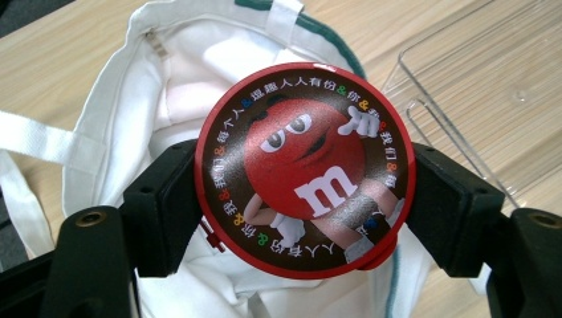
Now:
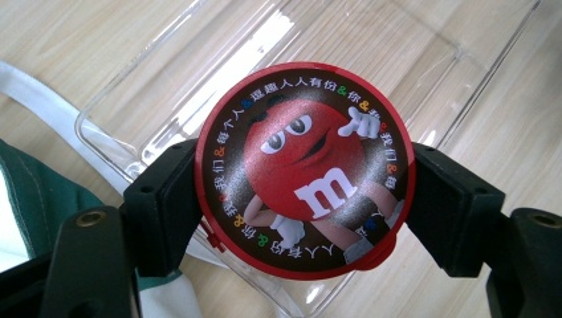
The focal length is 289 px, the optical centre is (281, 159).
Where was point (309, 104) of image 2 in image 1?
moved
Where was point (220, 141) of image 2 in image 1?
moved
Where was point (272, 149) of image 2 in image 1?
moved
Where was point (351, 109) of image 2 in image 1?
moved
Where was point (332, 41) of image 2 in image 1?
[546, 54]
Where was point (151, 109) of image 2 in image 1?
[388, 69]
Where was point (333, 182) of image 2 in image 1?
moved
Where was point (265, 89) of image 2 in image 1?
moved
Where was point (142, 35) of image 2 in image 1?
[392, 14]
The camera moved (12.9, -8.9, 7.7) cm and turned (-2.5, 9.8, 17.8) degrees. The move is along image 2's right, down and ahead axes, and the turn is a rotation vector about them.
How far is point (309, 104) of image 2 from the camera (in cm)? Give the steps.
Match in image 1: it moved, so can't triangulate
Depth: about 7.6 cm
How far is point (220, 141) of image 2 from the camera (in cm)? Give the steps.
Match in image 1: it moved, so can't triangulate
Depth: about 7.6 cm
